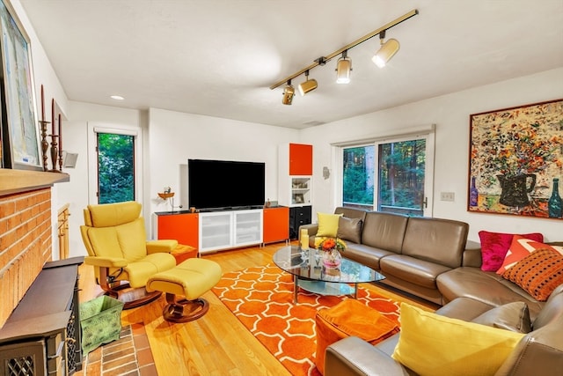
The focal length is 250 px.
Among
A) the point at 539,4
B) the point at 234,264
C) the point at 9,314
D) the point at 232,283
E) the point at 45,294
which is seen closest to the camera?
the point at 9,314

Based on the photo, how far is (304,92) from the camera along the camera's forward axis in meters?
2.64

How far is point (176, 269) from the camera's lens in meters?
2.44

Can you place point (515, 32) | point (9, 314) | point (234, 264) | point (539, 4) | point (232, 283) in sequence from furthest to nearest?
point (234, 264)
point (232, 283)
point (515, 32)
point (539, 4)
point (9, 314)

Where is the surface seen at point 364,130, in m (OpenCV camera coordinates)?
(1.48, -1.02, 4.42)

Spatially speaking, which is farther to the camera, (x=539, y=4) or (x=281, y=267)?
(x=281, y=267)

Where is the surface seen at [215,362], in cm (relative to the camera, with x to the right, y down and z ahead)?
(-48, 127, 181)

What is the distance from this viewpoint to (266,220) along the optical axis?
4.82m

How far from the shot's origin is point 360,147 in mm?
4770

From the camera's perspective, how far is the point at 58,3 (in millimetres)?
1639

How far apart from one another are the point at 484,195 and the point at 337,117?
2.60 metres

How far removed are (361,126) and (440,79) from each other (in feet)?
5.53

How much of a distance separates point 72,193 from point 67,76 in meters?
1.81

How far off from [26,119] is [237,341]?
209cm

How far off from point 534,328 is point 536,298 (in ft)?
3.35

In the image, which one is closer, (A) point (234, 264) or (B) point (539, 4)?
(B) point (539, 4)

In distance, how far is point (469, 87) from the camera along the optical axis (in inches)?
122

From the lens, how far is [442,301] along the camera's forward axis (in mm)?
2471

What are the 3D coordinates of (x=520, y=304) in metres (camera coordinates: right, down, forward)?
(1.22, 0.59, 1.27)

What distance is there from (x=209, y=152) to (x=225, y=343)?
11.2ft

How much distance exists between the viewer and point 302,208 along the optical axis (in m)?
5.39

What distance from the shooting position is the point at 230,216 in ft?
14.6

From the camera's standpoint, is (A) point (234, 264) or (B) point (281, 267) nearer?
(B) point (281, 267)
